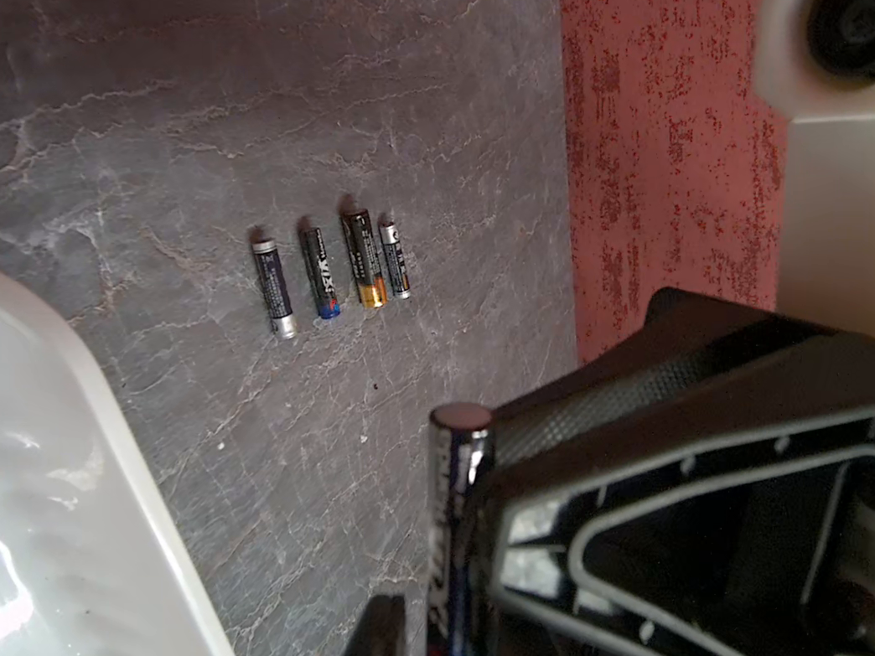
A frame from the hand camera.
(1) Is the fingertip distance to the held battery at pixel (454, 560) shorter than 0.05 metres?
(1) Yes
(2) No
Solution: 1
